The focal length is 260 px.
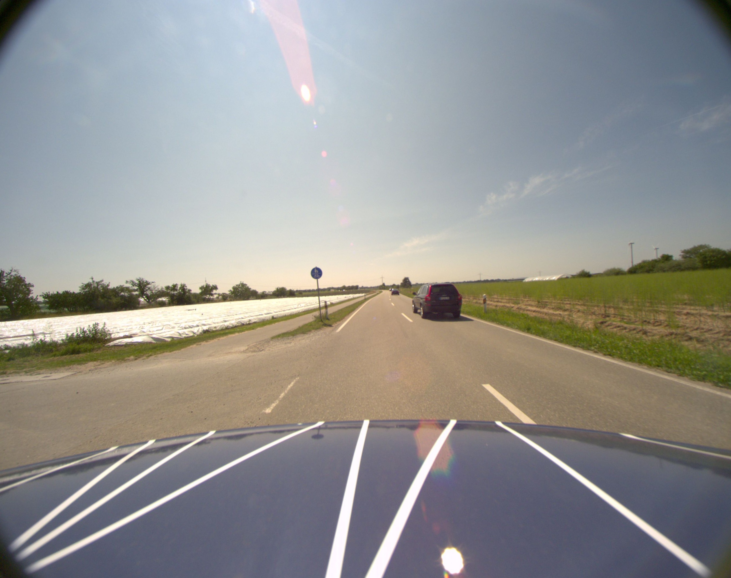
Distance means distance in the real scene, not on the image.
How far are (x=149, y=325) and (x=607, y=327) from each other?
28.1m

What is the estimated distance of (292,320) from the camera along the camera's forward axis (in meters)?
18.4

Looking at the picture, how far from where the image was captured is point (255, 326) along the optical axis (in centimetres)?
1589

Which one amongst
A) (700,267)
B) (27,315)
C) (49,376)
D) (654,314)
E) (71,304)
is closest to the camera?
(49,376)

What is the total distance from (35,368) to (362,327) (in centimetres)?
1026

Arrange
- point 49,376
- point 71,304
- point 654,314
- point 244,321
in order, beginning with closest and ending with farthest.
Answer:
point 49,376 → point 654,314 → point 244,321 → point 71,304

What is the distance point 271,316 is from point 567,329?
68.0 feet

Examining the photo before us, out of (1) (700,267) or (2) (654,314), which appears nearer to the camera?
(2) (654,314)

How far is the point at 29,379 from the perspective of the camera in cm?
640

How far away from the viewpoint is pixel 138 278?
235ft

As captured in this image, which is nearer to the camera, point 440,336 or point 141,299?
point 440,336

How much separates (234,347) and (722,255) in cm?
11677

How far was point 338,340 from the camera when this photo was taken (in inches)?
333

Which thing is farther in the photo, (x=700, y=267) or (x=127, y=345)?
(x=700, y=267)

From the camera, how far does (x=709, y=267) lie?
70392 millimetres

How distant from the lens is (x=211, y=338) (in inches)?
472

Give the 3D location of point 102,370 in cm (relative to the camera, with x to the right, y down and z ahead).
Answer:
(-731, 216, 709)

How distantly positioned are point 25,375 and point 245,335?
607 centimetres

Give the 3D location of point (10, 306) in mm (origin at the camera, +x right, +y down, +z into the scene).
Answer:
(-72109, 2885, 51908)

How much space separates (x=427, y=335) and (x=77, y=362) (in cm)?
1123

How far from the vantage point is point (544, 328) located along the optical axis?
9.11 metres

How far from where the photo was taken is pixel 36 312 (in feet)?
160

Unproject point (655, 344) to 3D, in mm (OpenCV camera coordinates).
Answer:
(7169, 1299, 6374)
